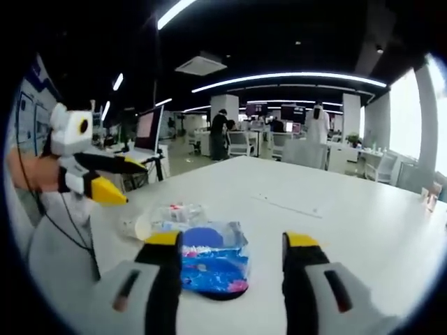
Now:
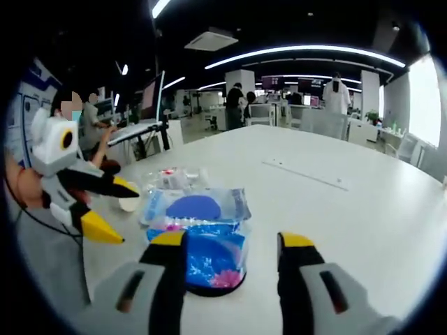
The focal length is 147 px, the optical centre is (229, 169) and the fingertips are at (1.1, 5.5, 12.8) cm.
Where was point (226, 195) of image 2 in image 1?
[225, 227]
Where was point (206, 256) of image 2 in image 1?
[218, 271]
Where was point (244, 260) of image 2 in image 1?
[248, 273]
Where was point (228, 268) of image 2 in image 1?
[237, 278]
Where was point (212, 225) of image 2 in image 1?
[221, 250]
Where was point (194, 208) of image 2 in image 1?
[200, 237]
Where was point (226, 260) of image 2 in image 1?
[235, 273]
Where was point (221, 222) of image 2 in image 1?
[227, 249]
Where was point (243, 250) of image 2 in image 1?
[248, 266]
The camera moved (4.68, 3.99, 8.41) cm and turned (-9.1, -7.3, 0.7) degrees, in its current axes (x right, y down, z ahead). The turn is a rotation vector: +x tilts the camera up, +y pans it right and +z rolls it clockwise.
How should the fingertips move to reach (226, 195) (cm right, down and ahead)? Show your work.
Same point in image 1: (225, 227)
Lens distortion: small
Without the rotation = (225, 227) rotated by (9.1, 7.3, -0.7) degrees = (244, 202)
Disparity in x = 244 - 226 = 18 px
Pixels from centre = 244 - 229 = 15 px
Depth = (focal length × move right - pixels from centre × move ahead) / disparity = (147 × 4.68 - 15 × 8.41) / 18 = (687.96 - 126.15) / 18 = 561.81 / 18 = 31.2 cm
Right of the camera = (x - centre x) × depth / focal length = (226 - 229) × 31.2 / 147 = -0.6 cm
Down from the camera = (y - centre y) × depth / focal length = (195 - 169) × 31.2 / 147 = 5.5 cm
Offset = (right, down, depth) - fingertips = (-0.6, 5.5, 31.2) - (1.1, 5.5, 12.8) = (-1.7, 0.0, 18.4) cm
Between the fingers? no
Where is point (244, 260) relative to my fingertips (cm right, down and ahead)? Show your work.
Same point in image 1: (248, 273)
Lens distortion: too large to triangulate
Depth ≈ 15.3 cm
Right of the camera ≈ 1.7 cm
Down from the camera ≈ 11.1 cm
Offset = (right, down, depth) - fingertips = (1.7, 11.1, 15.3) - (1.1, 5.5, 12.8) = (0.6, 5.6, 2.5) cm
Between the fingers? no
